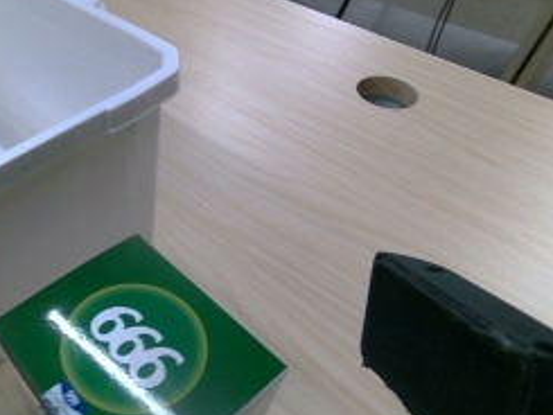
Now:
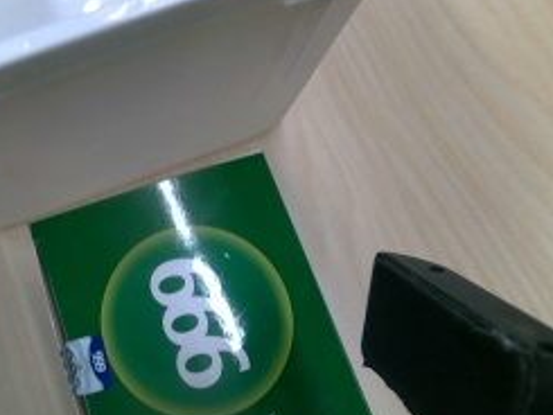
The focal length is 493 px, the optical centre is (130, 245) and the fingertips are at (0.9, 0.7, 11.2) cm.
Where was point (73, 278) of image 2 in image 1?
[33, 349]
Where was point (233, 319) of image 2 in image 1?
[160, 333]
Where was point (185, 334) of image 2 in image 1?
[129, 355]
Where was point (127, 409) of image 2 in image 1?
out of view
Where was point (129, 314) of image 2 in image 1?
[83, 356]
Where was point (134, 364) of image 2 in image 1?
[100, 388]
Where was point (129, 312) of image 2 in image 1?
[83, 355]
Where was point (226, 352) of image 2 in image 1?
[164, 356]
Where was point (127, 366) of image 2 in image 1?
[95, 392]
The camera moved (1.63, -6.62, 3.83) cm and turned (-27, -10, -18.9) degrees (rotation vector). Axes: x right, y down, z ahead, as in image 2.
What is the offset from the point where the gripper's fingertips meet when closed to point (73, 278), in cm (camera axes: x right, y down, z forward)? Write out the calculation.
In image 1: (33, 349)
Lens distortion: small
Corrected for the turn = (33, 349) rotated by (27, 10, 18.9) degrees = (130, 93)
Disparity in y = 93 - 278 = -185 px
Pixels from centre = 93 - 245 = -152 px
Depth = (focal length · move down - pixels from centre · move ahead) / disparity = (493 · (-6.62) - (-152) · 3.83) / (-185) = (-3263.66 - (-582.16)) / (-185) = -2681.5 / (-185) = 14.5 cm
Right of the camera = (x - centre x) · depth / focal length = (73 - 130) · 14.5 / 493 = -1.7 cm
Down from the camera = (y - centre y) · depth / focal length = (278 - 245) · 14.5 / 493 = 1.0 cm
Offset = (right, down, depth) - fingertips = (-1.7, 1.0, 14.5) - (0.9, 0.7, 11.2) = (-2.6, 0.3, 3.3) cm
Would closing now pinch that exact spot? no
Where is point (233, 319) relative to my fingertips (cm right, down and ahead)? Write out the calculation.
In image 1: (160, 333)
Lens distortion: small
Corrected for the turn = (160, 333) rotated by (27, 10, 18.9) degrees = (258, 119)
Disparity in y = 119 - 319 = -200 px
Pixels from centre = 119 - 245 = -126 px
Depth = (focal length · move down - pixels from centre · move ahead) / disparity = (493 · (-6.62) - (-126) · 3.83) / (-200) = (-3263.66 - (-482.58)) / (-200) = -2781.08 / (-200) = 13.9 cm
Right of the camera = (x - centre x) · depth / focal length = (233 - 130) · 13.9 / 493 = 2.9 cm
Down from the camera = (y - centre y) · depth / focal length = (319 - 245) · 13.9 / 493 = 2.1 cm
Offset = (right, down, depth) - fingertips = (2.9, 2.1, 13.9) - (0.9, 0.7, 11.2) = (2.0, 1.4, 2.7) cm
Would closing now pinch that exact spot? no
